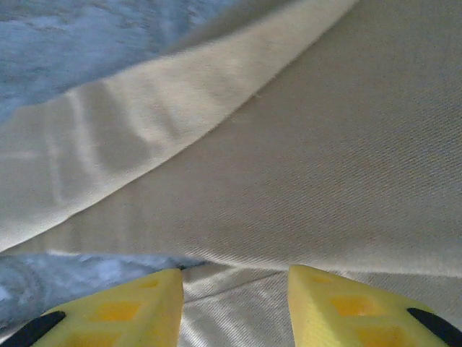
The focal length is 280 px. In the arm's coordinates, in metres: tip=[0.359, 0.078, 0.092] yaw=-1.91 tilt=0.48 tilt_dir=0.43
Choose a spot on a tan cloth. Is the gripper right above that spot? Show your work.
Tan cloth: at (333, 173)
Spot straight below the gripper: (277, 223)
Error right in the image ≈ 0.030 m
Error up in the image ≈ 0.029 m
Image right, in the arm's axes = (cos(yaw), sin(yaw)) = (cos(-1.91), sin(-1.91)) = (-0.333, -0.943)
Image up, in the arm's axes = (-sin(yaw), cos(yaw)) = (0.943, -0.333)
Move = error right × image right + error up × image up = 0.030 × (-0.333, -0.943) + 0.029 × (0.943, -0.333) = (0.017, -0.038) m
Goal = tip + move = (0.359, 0.078) + (0.017, -0.038) = (0.376, 0.040) m
Distance to move = √(0.017² + (-0.038)²) = 0.042 m
Lined up (within 0.02 m)? 0.042 ≥ 0.02, so no
